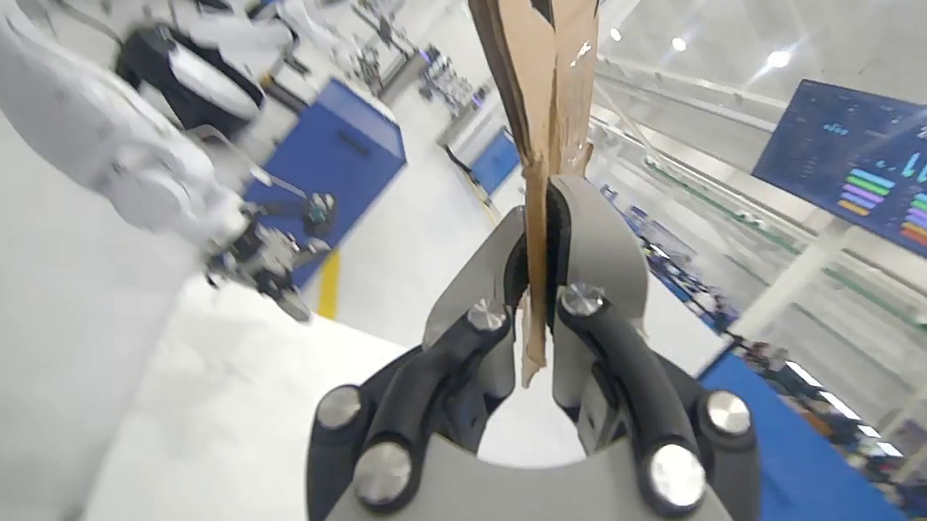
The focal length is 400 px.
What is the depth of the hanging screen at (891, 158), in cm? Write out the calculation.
Physical size ≈ 87.4 cm
Endpoints: (859, 227), (917, 104)
Size in pixels = √((917 − 859)² + (227 − 104)²) = 136 px
Depth = focal length × physical size / size in pixels = 400 × 87.4 / 136 = 257.1 cm
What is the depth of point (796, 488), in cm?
226.5
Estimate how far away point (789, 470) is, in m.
2.338
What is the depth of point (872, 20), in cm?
345.1
